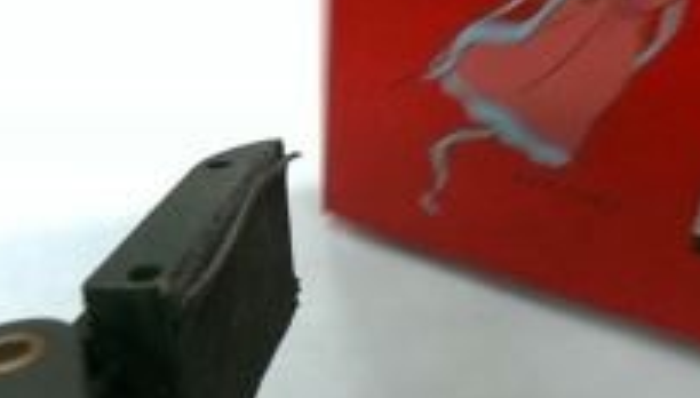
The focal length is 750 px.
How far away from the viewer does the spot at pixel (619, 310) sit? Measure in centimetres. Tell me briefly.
The spot at pixel (619, 310) lies at roughly 13.8 cm from the camera.
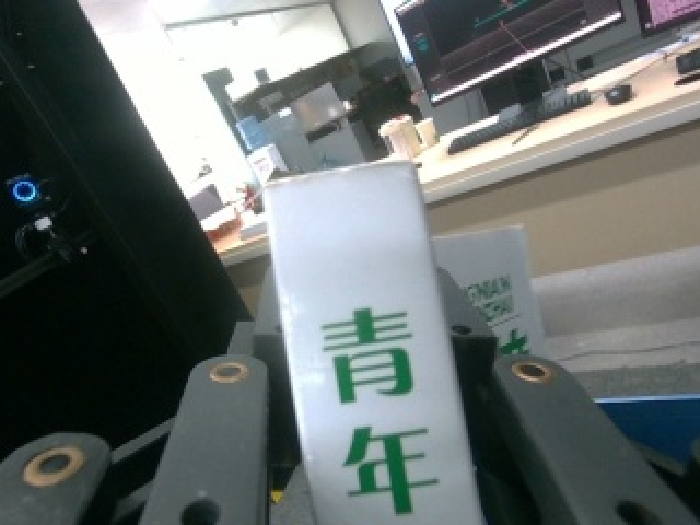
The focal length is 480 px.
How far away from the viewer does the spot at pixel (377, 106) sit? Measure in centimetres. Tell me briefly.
The spot at pixel (377, 106) lies at roughly 457.2 cm from the camera.
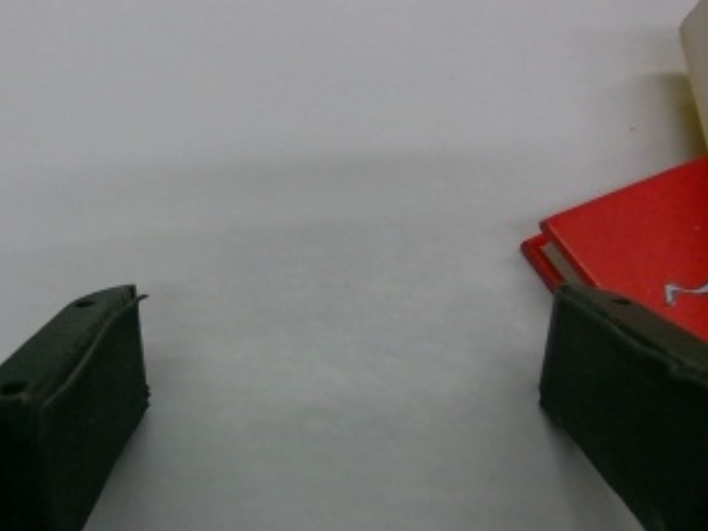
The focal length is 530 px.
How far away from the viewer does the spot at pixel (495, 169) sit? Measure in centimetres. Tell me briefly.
The spot at pixel (495, 169) lies at roughly 13.5 cm from the camera.
